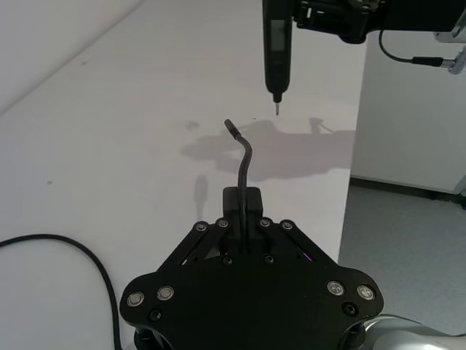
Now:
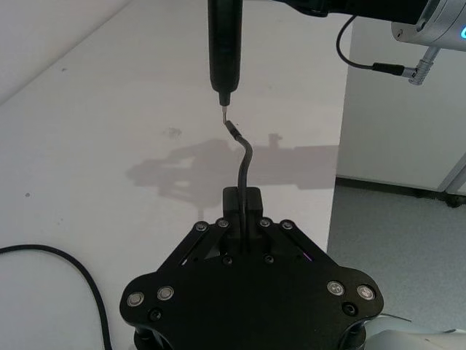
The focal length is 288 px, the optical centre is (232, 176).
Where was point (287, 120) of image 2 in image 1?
[301, 117]
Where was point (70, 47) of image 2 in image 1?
[87, 42]
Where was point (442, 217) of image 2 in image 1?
[457, 220]
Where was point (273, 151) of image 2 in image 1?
[286, 147]
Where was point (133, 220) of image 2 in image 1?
[145, 213]
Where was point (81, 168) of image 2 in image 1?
[95, 160]
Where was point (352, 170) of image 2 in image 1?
[364, 169]
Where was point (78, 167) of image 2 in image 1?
[92, 159]
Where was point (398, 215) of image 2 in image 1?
[411, 217]
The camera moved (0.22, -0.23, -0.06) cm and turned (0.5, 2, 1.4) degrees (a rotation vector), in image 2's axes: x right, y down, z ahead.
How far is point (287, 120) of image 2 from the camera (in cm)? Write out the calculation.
In image 1: (301, 117)
Lens distortion: small
Without the rotation = (301, 117) rotated by (-0.5, -2, -1.4) degrees = (289, 119)
Disparity in x = 289 − 287 = 2 px, too small to triangulate
Depth by eye ≈ 41.0 cm
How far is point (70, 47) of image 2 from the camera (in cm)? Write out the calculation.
In image 1: (87, 42)
Lens distortion: small
Without the rotation = (87, 42) rotated by (-0.5, -2, -1.4) degrees = (72, 46)
Disparity in x = 72 − 70 = 2 px, too small to triangulate
Depth by eye ≈ 59.2 cm
